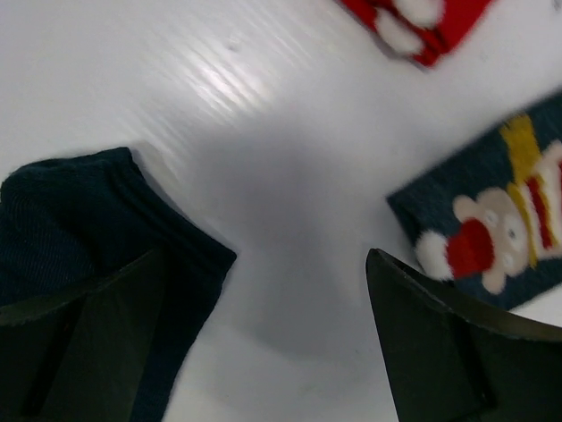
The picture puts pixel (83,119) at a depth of 14 cm.
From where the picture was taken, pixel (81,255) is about 14 cm away.
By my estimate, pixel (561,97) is 15 cm from the camera.
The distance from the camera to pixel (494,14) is 14 cm.
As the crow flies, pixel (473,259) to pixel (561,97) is 8 cm.
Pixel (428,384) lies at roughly 9 cm from the camera.
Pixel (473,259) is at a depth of 15 cm.
